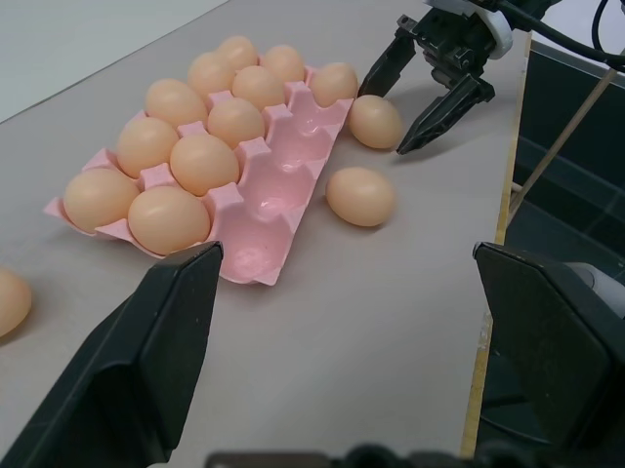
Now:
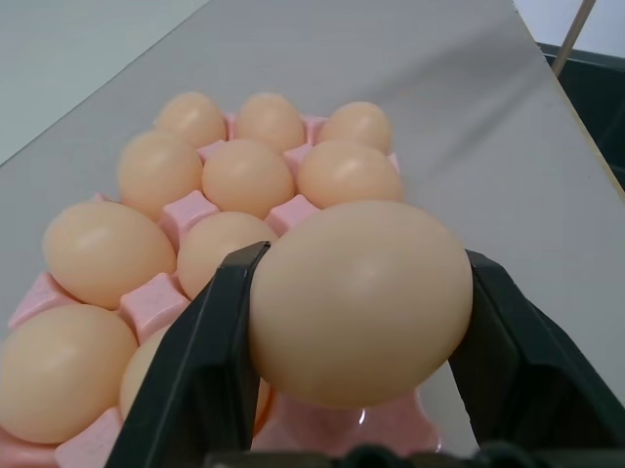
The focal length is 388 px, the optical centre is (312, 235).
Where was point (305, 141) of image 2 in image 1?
[302, 81]
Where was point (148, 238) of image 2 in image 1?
[197, 105]
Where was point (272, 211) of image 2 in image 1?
[265, 108]
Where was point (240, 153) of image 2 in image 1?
[256, 74]
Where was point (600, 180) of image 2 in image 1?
[498, 154]
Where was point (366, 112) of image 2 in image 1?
[343, 71]
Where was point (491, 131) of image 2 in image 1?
hidden
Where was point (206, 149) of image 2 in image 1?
[240, 70]
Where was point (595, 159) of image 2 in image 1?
[506, 142]
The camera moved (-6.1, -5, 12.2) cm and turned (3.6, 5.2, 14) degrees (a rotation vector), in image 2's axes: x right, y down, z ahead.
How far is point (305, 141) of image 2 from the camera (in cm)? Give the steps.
In image 1: (302, 81)
Lens distortion: small
With the camera's turn undone = (302, 81) rotated by (-3.6, -5.2, -14) degrees = (234, 118)
Shift in x = 234 − 305 = -71 px
Pixels from centre = 234 − 312 = -78 px
Depth = (focal length × move right − pixels from centre × move ahead) ÷ shift = (388 × (-6.1) − (-78) × 12.2) ÷ (-71) = (-2366.8 − (-951.6)) ÷ (-71) = -1415.2 ÷ (-71) = 19.9 cm
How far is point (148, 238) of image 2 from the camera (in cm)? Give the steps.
In image 1: (197, 105)
Lens distortion: small
With the camera's turn undone = (197, 105) rotated by (-3.6, -5.2, -14) degrees = (134, 164)
Shift in y = 164 − 238 = -74 px
Pixels from centre = 164 − 235 = -71 px
Depth = (focal length × move down − pixels from centre × move ahead) ÷ shift = (388 × (-5) − (-71) × 12.2) ÷ (-74) = (-1940 − (-866.2)) ÷ (-74) = -1073.8 ÷ (-74) = 14.5 cm
